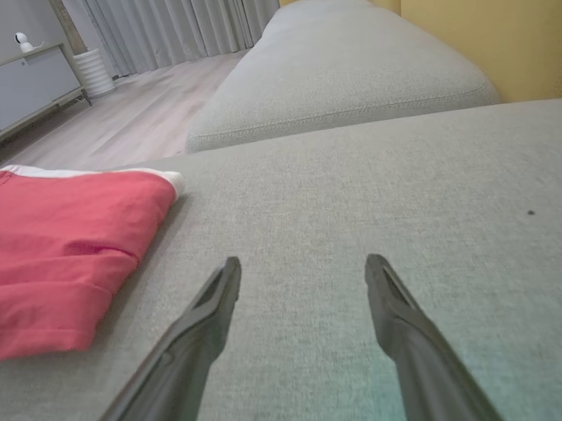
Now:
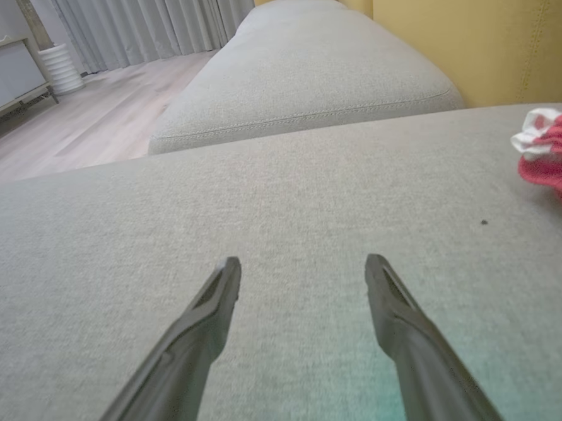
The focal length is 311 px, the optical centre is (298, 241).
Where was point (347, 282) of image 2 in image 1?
[398, 267]
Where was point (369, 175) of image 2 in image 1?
[411, 168]
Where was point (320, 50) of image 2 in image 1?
[351, 48]
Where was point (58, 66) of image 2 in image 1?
[92, 70]
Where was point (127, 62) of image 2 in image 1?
[156, 65]
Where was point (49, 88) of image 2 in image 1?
[83, 91]
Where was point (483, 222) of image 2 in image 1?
[530, 212]
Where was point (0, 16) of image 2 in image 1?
[37, 22]
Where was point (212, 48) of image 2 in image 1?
[237, 49]
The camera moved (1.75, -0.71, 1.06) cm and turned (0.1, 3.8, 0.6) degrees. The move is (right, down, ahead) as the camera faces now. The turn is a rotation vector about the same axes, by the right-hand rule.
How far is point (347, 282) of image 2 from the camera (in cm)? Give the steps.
Same point in image 1: (398, 267)
Lens distortion: small
Corrected for the turn = (398, 267) rotated by (-0.1, -3.8, -0.6) degrees = (376, 266)
Parallax in x = 376 - 347 = 29 px
Pixels from centre = 376 - 298 = 78 px
Depth = (focal length * move right - pixels from centre * move ahead) / parallax = (311 * 1.75 - 78 * 1.06) / 29 = (544.25 - 82.68) / 29 = 461.57 / 29 = 15.9 cm
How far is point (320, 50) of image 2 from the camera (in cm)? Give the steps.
Same point in image 1: (351, 48)
Lens distortion: small
Corrected for the turn = (351, 48) rotated by (-0.1, -3.8, -0.6) degrees = (328, 50)
Parallax in x = 328 - 320 = 8 px, too small to triangulate
Estimated depth: about 65.3 cm
